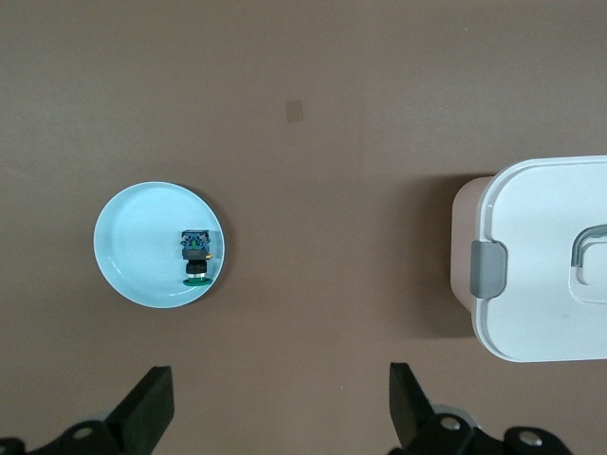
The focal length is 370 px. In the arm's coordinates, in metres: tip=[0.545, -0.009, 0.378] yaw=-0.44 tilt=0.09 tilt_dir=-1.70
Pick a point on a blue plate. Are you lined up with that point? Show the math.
Blue plate: at (139, 225)
Going straight down, the gripper lands at: (292, 227)
Error right in the image ~ -0.220 m
Error up in the image ~ 0.010 m
Image right, in the arm's axes = (cos(yaw), sin(yaw)) = (cos(-0.44), sin(-0.44)) = (0.905, -0.426)
Image up, in the arm's axes = (-sin(yaw), cos(yaw)) = (0.426, 0.905)
Move = error right * image right + error up * image up = -0.220 * (0.905, -0.426) + 0.010 * (0.426, 0.905) = (-0.195, 0.103) m
New position = tip + move = (0.545, -0.009) + (-0.195, 0.103) = (0.350, 0.094) m
Distance to move = sqrt((-0.195)**2 + 0.103**2) = 0.221 m
Lined up (within 0.02 m)? 0.221 >= 0.02, so no
